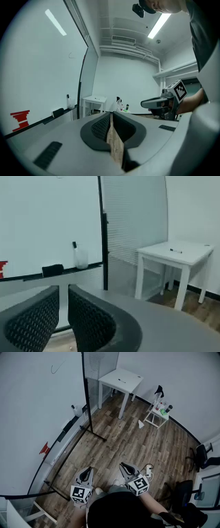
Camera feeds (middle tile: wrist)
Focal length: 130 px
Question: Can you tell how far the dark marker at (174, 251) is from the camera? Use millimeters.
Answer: Approximately 1340 mm.

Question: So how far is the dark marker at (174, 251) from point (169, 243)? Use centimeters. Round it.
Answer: I get 32 cm.

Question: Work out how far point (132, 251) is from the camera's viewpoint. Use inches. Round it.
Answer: It's 58 in away.

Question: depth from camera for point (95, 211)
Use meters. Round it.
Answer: About 0.74 m from the camera.

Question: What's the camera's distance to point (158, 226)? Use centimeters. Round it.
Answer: I'd say 168 cm.

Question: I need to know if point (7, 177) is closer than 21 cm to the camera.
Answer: No.

